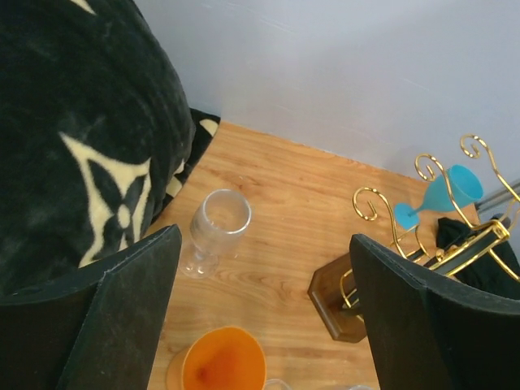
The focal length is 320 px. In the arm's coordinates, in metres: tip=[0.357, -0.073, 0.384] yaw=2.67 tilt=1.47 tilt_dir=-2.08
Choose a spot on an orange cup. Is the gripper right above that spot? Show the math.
Orange cup: at (226, 359)
Where the gripper would land: (166, 346)
Offset right in the picture ≈ 0.065 m
Offset up in the picture ≈ -0.021 m
Picture right, in the arm's axes = (cos(yaw), sin(yaw)) = (cos(2.67), sin(2.67)) = (-0.891, 0.454)
Picture up, in the arm's axes = (-sin(yaw), cos(yaw)) = (-0.454, -0.891)
Move = offset right × picture right + offset up × picture up = 0.065 × (-0.891, 0.454) + (-0.021) × (-0.454, -0.891) = (-0.048, 0.048) m
Target = tip + move = (0.357, -0.073) + (-0.048, 0.048) = (0.309, -0.025) m
Length of the move = √((-0.048)² + 0.048²) = 0.068 m
Lined up (within 0.02 m)? 0.068 ≥ 0.02, so no
